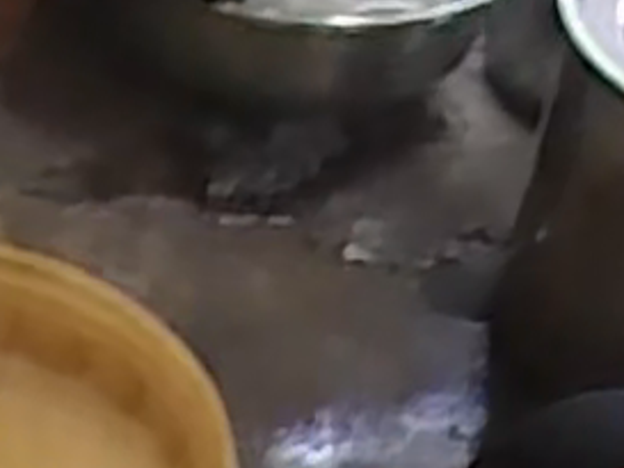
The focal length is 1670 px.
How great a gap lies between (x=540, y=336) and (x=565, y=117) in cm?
15.5

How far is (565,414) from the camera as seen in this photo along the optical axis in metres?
0.612

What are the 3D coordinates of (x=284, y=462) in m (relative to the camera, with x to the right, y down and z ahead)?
(-0.019, 0.161, 1.170)

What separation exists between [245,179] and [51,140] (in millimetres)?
178

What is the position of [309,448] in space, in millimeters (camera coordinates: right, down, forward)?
(-2, 153, 1188)

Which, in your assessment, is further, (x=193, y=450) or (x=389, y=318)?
(x=389, y=318)

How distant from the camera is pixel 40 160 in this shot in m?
1.424

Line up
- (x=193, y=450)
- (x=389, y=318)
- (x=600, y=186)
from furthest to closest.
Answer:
(x=389, y=318)
(x=600, y=186)
(x=193, y=450)

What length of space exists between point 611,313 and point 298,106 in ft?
1.098

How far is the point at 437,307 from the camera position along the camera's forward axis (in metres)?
1.348

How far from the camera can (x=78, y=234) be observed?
1.367 metres

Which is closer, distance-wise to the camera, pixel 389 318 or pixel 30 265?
pixel 30 265

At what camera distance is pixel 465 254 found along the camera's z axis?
1.363 m

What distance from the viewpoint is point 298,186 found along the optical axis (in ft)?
4.454

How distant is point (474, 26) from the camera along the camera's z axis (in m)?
1.357

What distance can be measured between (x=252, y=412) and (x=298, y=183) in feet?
0.657

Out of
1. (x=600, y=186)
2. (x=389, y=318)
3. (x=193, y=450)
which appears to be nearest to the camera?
(x=193, y=450)

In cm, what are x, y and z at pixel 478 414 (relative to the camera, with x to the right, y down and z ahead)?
(12.3, 13.4, 124.2)

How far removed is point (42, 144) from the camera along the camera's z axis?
1.419 metres

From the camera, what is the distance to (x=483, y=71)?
1564mm

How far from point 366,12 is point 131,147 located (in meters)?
0.238

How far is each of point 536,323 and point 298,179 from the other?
259 mm
